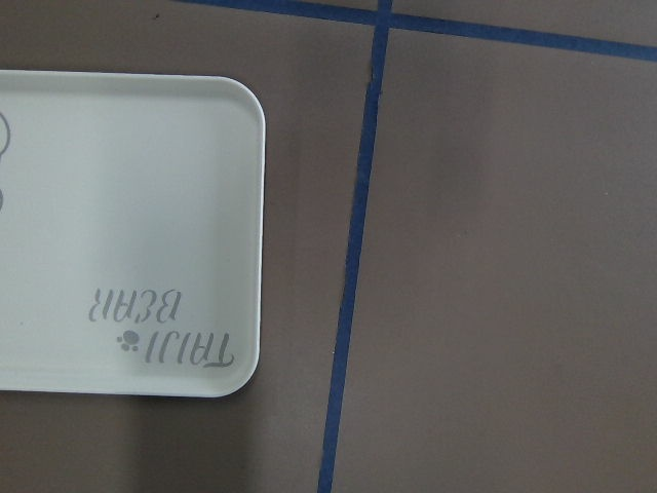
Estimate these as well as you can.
How far does the camera sit from the spot at column 578, row 101? No need to be exact. Tell me briefly. Estimated at 34 centimetres.
The spot at column 462, row 453: less than 20 centimetres from camera? Reply YES or NO. NO
what is distance of the spot at column 389, row 445 to the camera
No need to be exact. Tell me briefly. Its depth is about 35 centimetres.
distance camera the spot at column 335, row 294
No need to be exact. Tell me briefly. About 35 centimetres.
